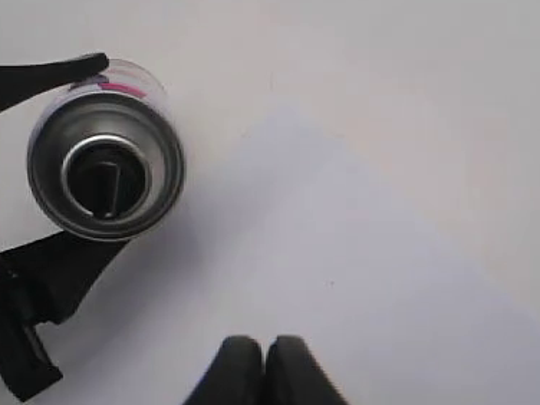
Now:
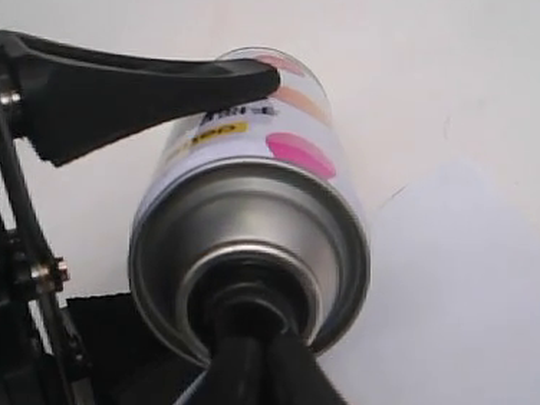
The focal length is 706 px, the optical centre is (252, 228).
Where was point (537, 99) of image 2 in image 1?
[326, 47]
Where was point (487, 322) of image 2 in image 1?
[312, 203]
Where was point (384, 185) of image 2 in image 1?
[231, 133]
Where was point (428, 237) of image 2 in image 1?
[267, 159]
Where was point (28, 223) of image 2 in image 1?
out of view
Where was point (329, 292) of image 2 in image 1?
[157, 155]
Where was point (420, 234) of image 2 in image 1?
[260, 159]
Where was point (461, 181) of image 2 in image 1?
[283, 115]
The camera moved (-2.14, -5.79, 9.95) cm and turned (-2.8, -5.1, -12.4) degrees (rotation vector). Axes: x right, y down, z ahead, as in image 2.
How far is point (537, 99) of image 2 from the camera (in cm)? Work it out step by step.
In image 1: (326, 47)
Lens distortion: small
Without the rotation = (326, 47) rotated by (2.8, 5.1, 12.4) degrees = (434, 34)
Shift in x = 434 - 537 = -103 px
Pixels from centre = 434 - 252 = 182 px
Depth = (focal length × move right - pixels from centre × move ahead) / shift = (706 × (-2.14) - 182 × 9.95) / (-103) = (-1510.84 - 1810.9) / (-103) = -3321.74 / (-103) = 32.2 cm
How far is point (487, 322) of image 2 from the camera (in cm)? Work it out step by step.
In image 1: (312, 203)
Lens distortion: small
Without the rotation = (312, 203) rotated by (2.8, 5.1, 12.4) degrees = (384, 189)
Shift in y = 189 - 322 = -133 px
Pixels from centre = 189 - 228 = -39 px
Depth = (focal length × move down - pixels from centre × move ahead) / shift = (706 × (-5.79) - (-39) × 9.95) / (-133) = (-4087.74 - (-388.05)) / (-133) = -3699.69 / (-133) = 27.8 cm
